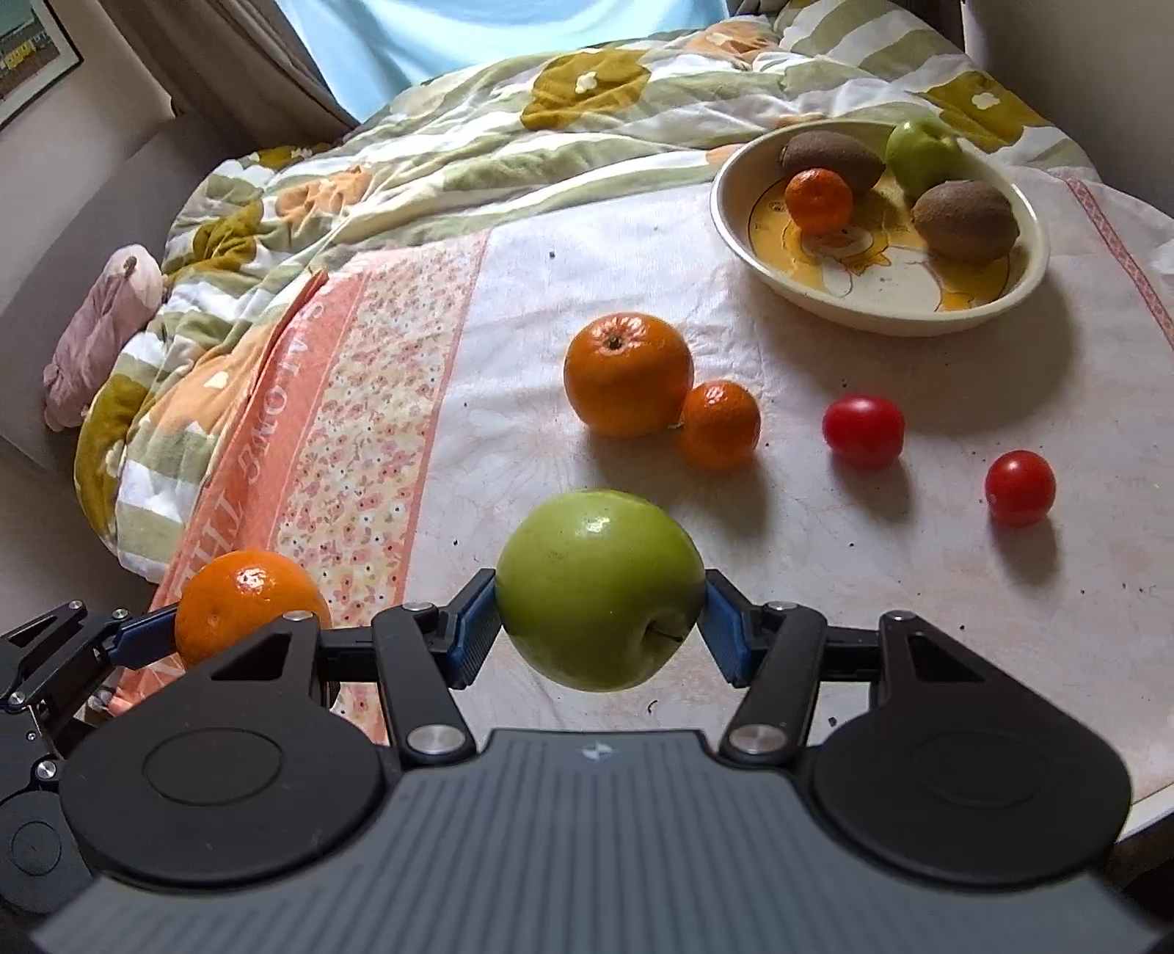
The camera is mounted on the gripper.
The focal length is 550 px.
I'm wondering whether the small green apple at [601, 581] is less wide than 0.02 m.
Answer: No
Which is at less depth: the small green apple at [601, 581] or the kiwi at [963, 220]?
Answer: The small green apple
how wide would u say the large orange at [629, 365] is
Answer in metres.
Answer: ~0.057 m
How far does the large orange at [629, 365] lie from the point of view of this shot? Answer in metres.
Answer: ~0.228 m
